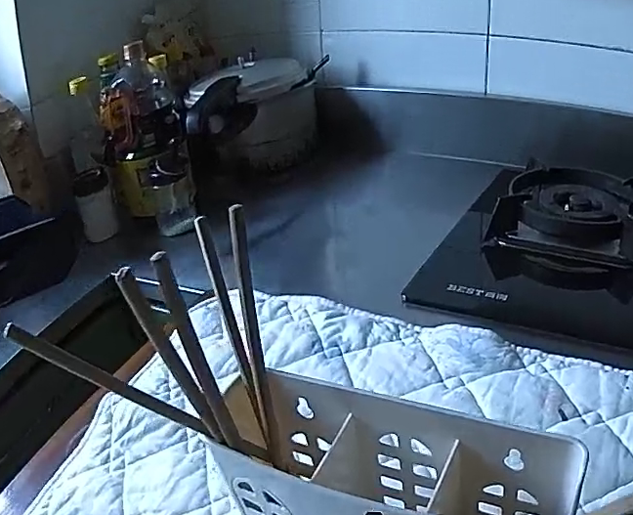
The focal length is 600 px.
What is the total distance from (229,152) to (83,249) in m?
0.298

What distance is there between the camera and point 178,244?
2.919 ft

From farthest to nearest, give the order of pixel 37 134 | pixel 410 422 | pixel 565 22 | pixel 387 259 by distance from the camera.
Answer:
pixel 37 134 > pixel 565 22 > pixel 387 259 > pixel 410 422

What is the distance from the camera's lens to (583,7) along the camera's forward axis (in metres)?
0.830

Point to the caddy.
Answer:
[401,494]

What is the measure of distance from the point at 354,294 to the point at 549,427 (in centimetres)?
30.6

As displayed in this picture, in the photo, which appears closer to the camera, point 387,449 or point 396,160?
point 387,449

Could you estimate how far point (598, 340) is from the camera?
56.2 centimetres

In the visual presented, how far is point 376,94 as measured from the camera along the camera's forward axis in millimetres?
1070

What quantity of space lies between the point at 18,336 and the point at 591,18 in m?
0.900

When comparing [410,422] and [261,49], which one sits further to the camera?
[261,49]

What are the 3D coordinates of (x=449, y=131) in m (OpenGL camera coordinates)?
(0.222, 0.224, -1.028)

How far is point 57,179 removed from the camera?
102.1cm

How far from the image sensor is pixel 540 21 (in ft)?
2.890

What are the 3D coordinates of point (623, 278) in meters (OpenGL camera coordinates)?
(0.363, -0.017, -0.652)

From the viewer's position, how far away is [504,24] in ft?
3.007

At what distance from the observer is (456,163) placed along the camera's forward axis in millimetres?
1020

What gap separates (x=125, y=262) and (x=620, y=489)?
730mm
